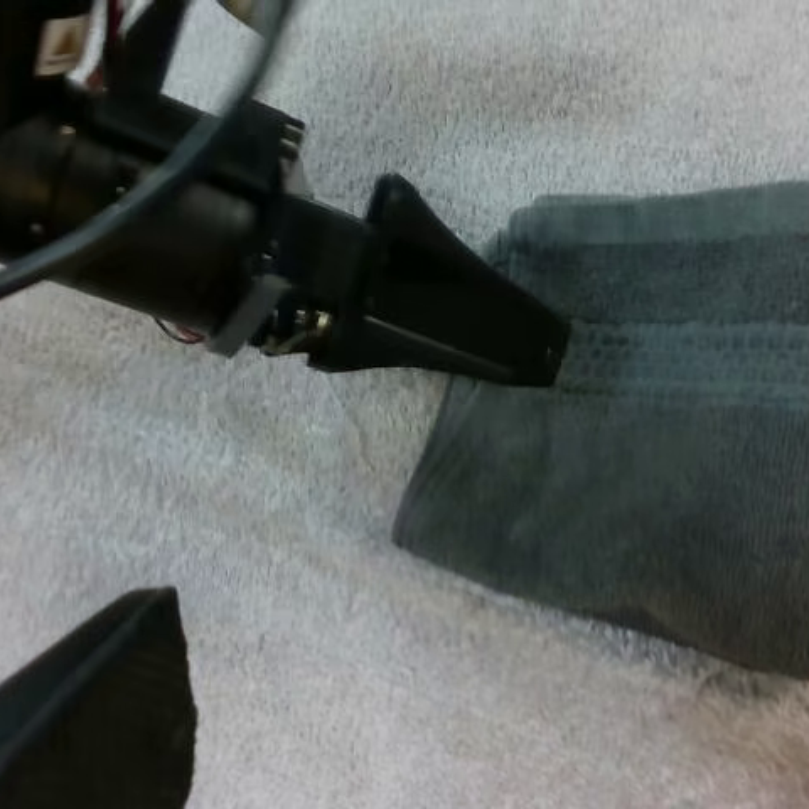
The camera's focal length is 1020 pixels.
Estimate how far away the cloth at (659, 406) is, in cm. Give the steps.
Actual span ≈ 15.2 cm
Edge pixels: (607, 619), (711, 194)
Span in pixels = sqrt((711 - 607)^2 + (619 - 194)^2) = 438 px
Distance = focal length * actual span / span in pixels = 1020 * 15.2 / 438 = 35.4 cm
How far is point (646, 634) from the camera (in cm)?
33.4
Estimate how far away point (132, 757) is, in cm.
9.3
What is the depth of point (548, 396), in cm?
36.6
